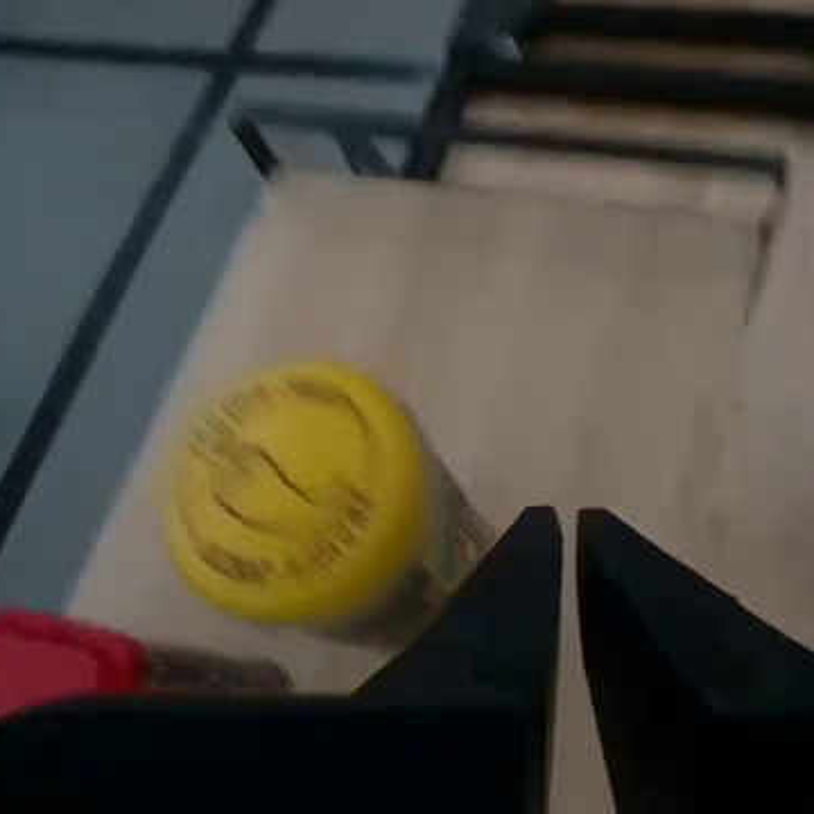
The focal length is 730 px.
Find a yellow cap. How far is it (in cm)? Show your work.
Position in the image: (297, 507)
Opposite edges: (296, 365), (296, 620)
Apparent span = 620 - 365 = 255 px
Actual span ≈ 4.4 cm
Distance = focal length · actual span / apparent span = 730 · 4.4 / 255 = 12.6 cm
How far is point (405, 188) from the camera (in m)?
0.29
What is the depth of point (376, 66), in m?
1.63
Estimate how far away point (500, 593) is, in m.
0.08
